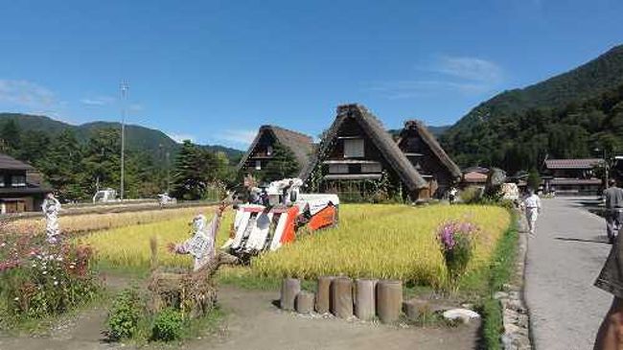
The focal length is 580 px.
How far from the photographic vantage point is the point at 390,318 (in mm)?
7480

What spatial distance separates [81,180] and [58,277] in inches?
1848

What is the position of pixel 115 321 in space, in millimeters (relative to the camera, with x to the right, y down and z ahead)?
(-2303, 1723, 6852)

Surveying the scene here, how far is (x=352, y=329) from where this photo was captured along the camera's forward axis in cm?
723

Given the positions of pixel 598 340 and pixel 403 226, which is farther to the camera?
pixel 403 226

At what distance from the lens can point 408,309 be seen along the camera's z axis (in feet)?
24.6

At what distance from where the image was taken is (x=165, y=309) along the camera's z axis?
7234 millimetres

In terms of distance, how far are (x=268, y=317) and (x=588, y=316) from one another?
4008 mm

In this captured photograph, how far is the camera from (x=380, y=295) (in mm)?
7594

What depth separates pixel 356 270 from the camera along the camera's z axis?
31.7 ft

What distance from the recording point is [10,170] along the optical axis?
40.1 m

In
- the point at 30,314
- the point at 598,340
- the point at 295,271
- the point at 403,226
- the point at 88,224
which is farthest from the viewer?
the point at 88,224

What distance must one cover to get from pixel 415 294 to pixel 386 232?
16.7ft

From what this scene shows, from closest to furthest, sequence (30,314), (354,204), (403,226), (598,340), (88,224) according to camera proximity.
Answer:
(598,340)
(30,314)
(403,226)
(88,224)
(354,204)

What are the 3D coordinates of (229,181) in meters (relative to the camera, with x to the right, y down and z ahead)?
(-6.75, 0.55, 48.00)

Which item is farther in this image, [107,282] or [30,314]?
[107,282]

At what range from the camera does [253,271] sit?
421 inches

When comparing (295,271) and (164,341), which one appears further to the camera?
(295,271)

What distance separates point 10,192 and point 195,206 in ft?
51.5

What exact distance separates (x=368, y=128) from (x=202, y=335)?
2619cm

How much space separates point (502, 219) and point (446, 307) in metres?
14.0

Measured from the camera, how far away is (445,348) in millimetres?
6375

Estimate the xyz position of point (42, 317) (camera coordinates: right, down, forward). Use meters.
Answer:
(-3.72, 1.98, 8.07)
